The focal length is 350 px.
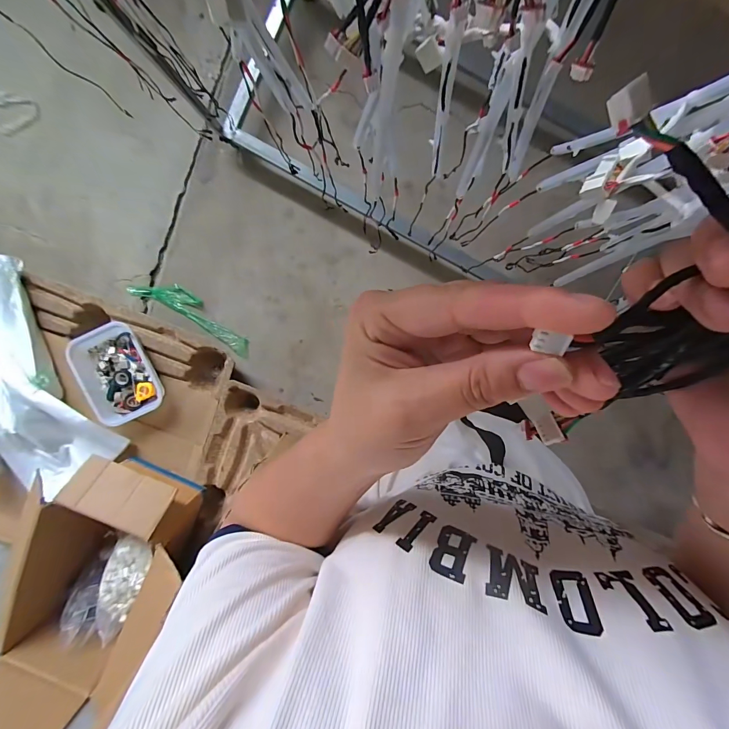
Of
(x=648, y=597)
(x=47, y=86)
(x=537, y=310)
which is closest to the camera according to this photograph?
(x=537, y=310)

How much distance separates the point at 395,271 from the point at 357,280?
5.88 inches

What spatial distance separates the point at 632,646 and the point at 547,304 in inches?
8.00

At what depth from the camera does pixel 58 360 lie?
4.181 ft

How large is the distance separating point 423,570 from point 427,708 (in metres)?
0.06

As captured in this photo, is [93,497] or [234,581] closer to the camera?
[234,581]

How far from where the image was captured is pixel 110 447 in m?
1.28

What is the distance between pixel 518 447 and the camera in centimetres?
40.9

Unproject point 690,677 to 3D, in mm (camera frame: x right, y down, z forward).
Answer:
(158, 152, 170)

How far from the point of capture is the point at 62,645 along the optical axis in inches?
44.26

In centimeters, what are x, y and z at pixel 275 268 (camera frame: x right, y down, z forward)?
(-34.7, -37.7, 137.7)

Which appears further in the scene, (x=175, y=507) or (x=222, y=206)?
(x=222, y=206)

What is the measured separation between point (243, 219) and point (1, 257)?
817mm

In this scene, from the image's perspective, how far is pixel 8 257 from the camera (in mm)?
1214

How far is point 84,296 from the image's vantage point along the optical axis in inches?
50.59

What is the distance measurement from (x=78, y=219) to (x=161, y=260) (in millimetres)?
319

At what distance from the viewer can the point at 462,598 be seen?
0.661ft

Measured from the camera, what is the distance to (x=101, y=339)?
1244 mm

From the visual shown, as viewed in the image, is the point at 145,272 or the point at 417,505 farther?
the point at 145,272

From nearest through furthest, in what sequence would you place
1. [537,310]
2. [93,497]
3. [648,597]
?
[537,310] < [648,597] < [93,497]

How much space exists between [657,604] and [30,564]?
1.54 m

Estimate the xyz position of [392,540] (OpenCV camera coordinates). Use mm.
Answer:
(19, 119, 237)

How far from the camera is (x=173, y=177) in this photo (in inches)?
51.05
